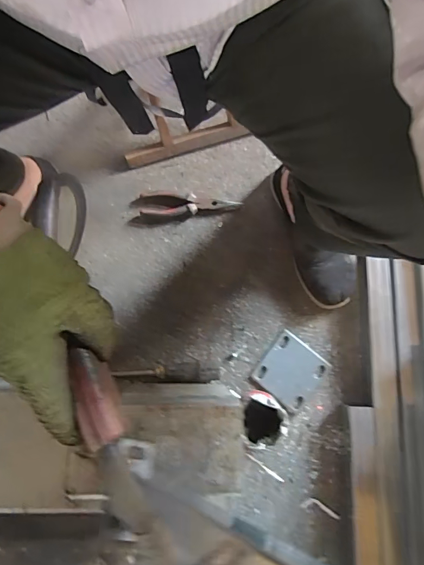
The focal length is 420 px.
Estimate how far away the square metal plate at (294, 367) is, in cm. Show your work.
Opposite edges: (299, 338), (258, 389)
Actual size across the view ≈ 11.6 cm
Size in the image = √((299 − 258)² + (389 − 338)²) = 65 px
Depth = focal length × actual size / size in the image = 420 × 11.6 / 65 = 75.0 cm
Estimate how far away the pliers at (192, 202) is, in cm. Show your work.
Opposite edges: (129, 204), (241, 204)
Actual size across the view ≈ 21.4 cm
Size in the image = 241 − 129 = 112 px
Depth = focal length × actual size / size in the image = 420 × 21.4 / 112 = 80.2 cm
